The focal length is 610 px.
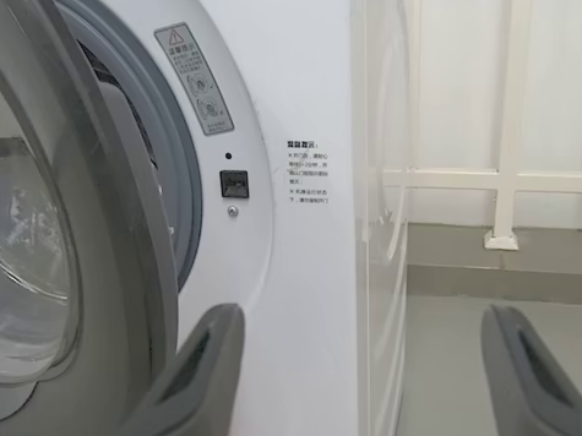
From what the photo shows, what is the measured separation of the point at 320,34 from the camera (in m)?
0.407

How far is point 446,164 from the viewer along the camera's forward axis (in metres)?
1.474

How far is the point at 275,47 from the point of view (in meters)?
0.417

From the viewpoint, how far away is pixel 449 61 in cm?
141.2

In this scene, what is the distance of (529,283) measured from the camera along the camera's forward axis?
1241mm

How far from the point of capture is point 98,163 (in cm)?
31.7

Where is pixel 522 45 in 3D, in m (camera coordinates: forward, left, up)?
(1.230, -0.472, 0.353)

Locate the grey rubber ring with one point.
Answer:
(179, 153)

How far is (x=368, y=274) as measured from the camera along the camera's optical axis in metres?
0.490

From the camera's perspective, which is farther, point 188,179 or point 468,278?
point 468,278

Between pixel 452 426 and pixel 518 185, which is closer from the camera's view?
pixel 452 426

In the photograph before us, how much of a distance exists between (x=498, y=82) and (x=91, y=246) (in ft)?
4.071

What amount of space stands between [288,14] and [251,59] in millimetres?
39

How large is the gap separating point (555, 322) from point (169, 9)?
3.314 feet

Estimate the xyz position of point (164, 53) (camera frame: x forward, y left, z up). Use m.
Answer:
(0.459, 0.092, 0.119)

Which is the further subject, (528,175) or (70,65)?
(528,175)

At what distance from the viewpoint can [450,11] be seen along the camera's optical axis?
1.381 meters

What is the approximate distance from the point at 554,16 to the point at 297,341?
3.818 feet
